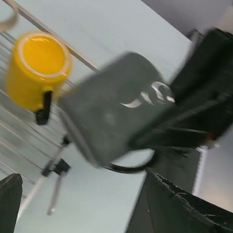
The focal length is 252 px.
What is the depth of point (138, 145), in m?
0.227
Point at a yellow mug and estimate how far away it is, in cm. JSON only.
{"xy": [38, 67], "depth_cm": 33.1}
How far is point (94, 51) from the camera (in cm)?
54.6
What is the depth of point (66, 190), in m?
0.427
